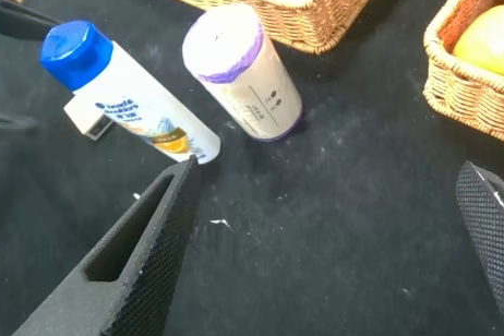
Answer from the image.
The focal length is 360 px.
If the goal is to get the bottle at [87, 61] nearer the photo's vertical midline, should I tap its left or right side? -> Left
Moving the bottle at [87, 61] the least distance sideways to touch a side border, which border, right or left, would it touch? -> Left
